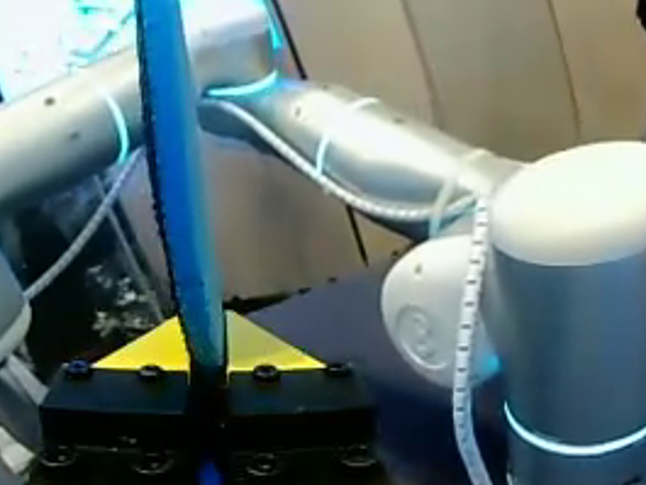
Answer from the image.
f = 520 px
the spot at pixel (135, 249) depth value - 2.24 m.
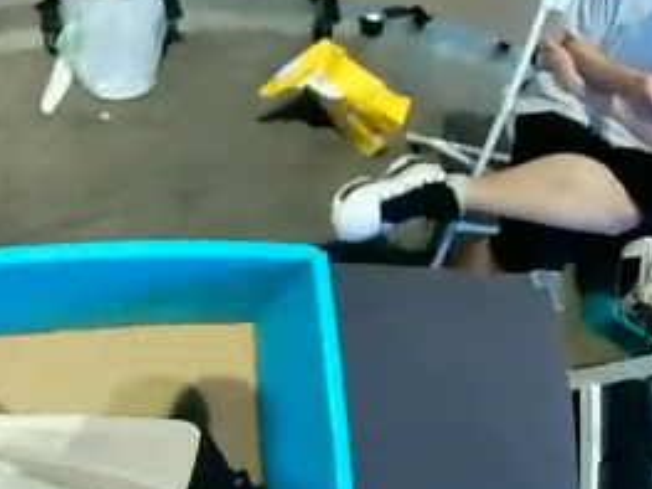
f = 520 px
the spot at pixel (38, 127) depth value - 1.19 m.
